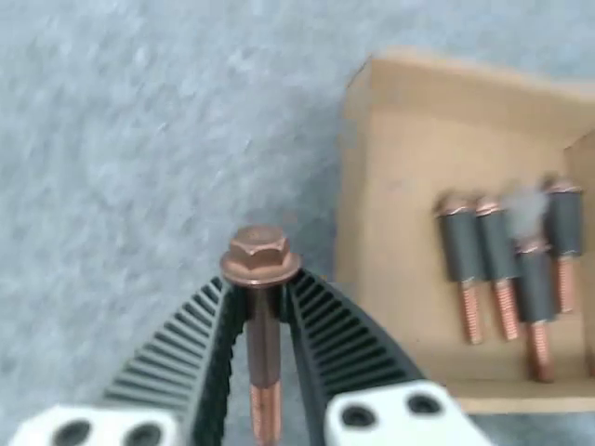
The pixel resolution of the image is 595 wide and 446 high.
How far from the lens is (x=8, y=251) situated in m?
0.178

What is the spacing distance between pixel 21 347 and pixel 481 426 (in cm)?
20.7

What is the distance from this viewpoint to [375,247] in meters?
0.210

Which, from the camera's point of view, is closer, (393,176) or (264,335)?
(264,335)

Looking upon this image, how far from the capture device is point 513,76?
0.666 feet

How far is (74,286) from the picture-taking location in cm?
18.0

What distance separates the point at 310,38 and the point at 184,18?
68 millimetres

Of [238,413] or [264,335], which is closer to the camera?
[264,335]

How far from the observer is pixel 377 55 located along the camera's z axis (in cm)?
18.6

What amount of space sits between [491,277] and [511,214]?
0.115 feet

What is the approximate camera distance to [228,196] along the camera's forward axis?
0.669 ft

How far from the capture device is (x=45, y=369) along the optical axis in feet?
0.557

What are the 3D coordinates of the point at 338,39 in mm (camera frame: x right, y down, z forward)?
(24, -107, 240)

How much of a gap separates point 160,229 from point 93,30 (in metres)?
0.109

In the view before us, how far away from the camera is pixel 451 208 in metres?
0.208

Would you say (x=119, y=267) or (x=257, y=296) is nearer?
(x=257, y=296)

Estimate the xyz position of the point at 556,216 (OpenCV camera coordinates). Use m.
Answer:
(0.140, -0.005, 0.227)

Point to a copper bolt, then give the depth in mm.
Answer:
(262, 325), 116 mm
